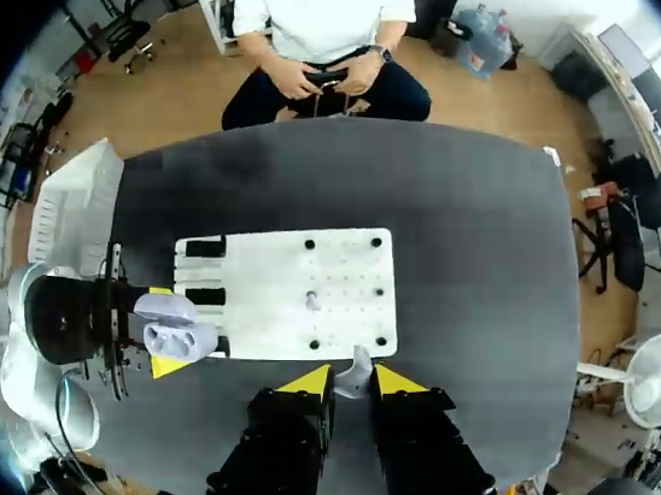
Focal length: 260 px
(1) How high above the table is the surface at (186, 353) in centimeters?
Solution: It's 17.6 centimeters up.
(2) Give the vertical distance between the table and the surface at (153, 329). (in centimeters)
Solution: It's 17.6 centimeters up.
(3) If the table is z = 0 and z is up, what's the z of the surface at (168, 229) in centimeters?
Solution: It's 0.0 centimeters up.
